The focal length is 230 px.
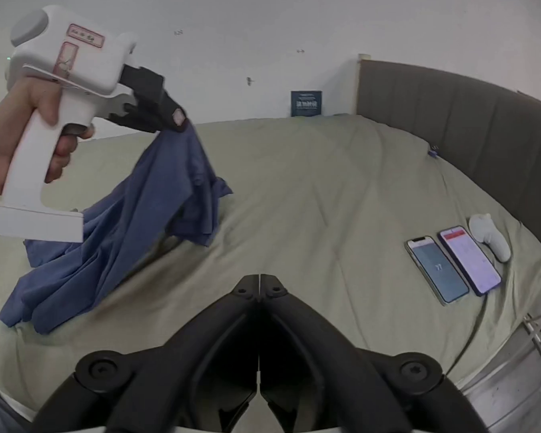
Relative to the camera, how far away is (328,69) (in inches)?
39.97

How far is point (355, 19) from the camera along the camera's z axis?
846 millimetres

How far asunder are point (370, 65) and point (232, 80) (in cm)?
69.6

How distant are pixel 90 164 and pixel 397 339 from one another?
0.967 m

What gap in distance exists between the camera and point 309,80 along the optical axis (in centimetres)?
103.9

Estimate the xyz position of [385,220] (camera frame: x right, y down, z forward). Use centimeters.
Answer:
(23.1, 1.4, 42.3)

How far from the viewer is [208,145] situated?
0.743 metres

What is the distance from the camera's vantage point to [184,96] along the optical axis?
97.6 cm

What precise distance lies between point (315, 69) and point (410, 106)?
0.570m

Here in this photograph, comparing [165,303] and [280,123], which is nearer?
[165,303]

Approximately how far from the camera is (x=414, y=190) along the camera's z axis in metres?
0.486

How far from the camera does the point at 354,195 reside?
0.488 m

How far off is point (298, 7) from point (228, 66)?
481 millimetres

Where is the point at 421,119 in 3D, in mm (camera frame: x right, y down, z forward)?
(544, -322, 643)

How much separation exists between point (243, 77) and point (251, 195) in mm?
810

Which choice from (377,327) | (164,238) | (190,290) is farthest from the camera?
(164,238)

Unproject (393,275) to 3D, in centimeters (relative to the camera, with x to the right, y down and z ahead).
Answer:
(19.6, 10.0, 32.7)

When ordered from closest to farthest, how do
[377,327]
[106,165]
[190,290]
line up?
[377,327] < [190,290] < [106,165]

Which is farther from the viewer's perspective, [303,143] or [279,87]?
[279,87]

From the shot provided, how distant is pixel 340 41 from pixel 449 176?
0.919 m

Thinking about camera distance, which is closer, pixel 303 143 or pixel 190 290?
pixel 190 290

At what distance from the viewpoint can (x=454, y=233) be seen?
1.236 feet

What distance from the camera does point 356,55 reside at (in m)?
0.973
